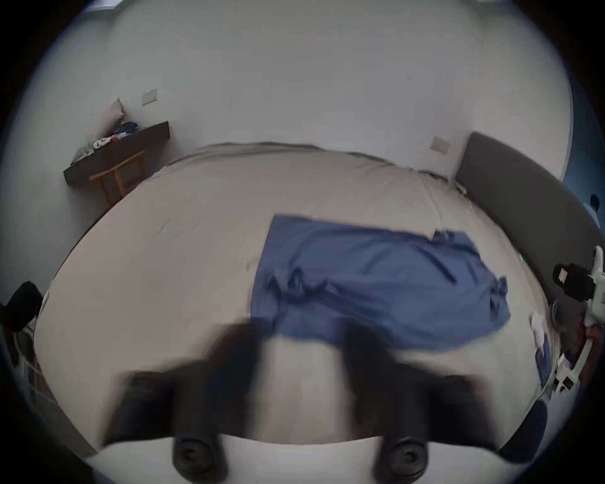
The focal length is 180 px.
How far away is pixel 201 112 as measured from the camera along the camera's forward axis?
0.861m

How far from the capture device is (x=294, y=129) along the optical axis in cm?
97.3

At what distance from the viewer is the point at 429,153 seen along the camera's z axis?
3.233 feet

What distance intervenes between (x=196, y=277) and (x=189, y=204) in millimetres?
294

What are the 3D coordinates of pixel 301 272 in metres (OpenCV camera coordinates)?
(-0.002, 0.054, 0.323)

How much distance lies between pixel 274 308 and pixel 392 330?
7.74 inches

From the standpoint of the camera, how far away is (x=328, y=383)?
188mm

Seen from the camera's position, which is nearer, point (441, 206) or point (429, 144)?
point (441, 206)

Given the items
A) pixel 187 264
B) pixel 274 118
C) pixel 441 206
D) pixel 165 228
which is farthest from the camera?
pixel 274 118

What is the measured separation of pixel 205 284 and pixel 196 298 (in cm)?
3.2

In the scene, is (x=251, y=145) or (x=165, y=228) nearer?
(x=165, y=228)

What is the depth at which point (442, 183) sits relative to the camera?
96.3cm

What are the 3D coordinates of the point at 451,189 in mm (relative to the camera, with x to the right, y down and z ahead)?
(1015, -367, 916)

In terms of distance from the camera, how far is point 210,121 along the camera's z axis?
0.911 meters

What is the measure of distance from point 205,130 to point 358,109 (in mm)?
1012

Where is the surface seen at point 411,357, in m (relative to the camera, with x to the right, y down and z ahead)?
(0.173, 0.183, 0.213)

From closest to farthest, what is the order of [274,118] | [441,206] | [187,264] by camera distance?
[187,264], [441,206], [274,118]

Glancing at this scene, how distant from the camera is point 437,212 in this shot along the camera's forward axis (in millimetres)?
592

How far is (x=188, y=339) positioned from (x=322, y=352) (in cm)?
19.9

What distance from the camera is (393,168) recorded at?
3.124 ft

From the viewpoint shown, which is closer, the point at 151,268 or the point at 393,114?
the point at 151,268

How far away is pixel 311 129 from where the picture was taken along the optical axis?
97.3 cm

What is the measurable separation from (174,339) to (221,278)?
136 millimetres
